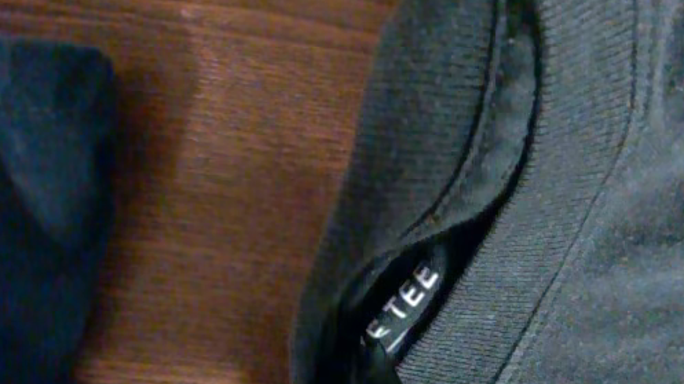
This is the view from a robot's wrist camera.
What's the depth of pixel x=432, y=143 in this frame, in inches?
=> 3.5 in, roughly.
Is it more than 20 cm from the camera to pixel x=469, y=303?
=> no
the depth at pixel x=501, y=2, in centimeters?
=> I'd say 8.4 cm.
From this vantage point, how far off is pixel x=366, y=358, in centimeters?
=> Maybe 8.2 cm.
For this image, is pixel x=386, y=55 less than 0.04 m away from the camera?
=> no
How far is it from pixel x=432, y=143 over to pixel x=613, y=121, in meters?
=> The distance is about 0.036 m.
